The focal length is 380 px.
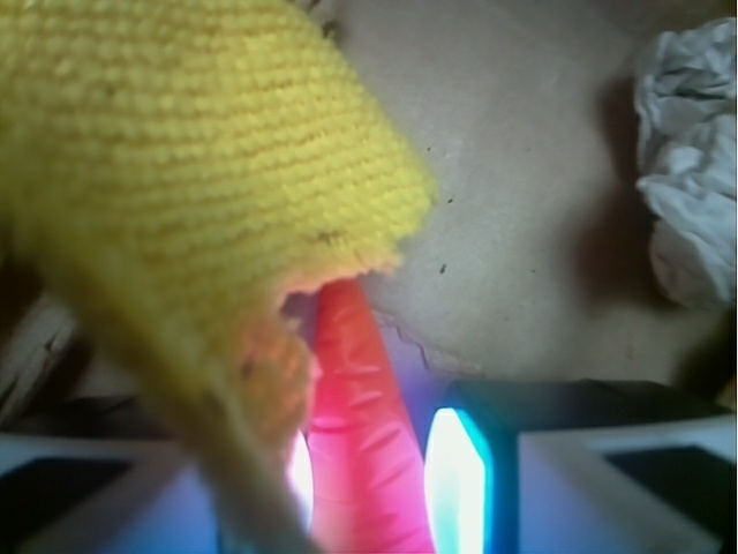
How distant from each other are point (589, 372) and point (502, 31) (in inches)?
2.12

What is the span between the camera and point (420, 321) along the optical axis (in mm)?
57

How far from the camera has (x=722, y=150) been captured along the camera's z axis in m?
0.036

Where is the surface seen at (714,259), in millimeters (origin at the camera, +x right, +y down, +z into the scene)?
(38, -2, 36)

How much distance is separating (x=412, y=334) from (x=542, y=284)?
0.071ft

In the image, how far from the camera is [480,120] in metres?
0.055

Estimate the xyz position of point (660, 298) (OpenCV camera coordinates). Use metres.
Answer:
(0.050, 0.003, 0.058)

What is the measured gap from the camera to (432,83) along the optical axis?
2.13 inches

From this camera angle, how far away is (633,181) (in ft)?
0.185

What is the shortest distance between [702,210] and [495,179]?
26 mm

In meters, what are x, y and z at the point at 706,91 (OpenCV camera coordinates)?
(0.045, -0.024, 0.042)

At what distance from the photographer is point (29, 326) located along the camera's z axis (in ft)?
0.160

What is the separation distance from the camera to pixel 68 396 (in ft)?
0.169

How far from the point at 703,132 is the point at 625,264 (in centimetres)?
2.3

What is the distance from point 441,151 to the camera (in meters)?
0.055

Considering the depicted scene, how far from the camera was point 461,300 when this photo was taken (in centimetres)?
5.7

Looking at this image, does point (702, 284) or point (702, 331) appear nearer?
point (702, 284)

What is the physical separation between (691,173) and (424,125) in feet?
0.109
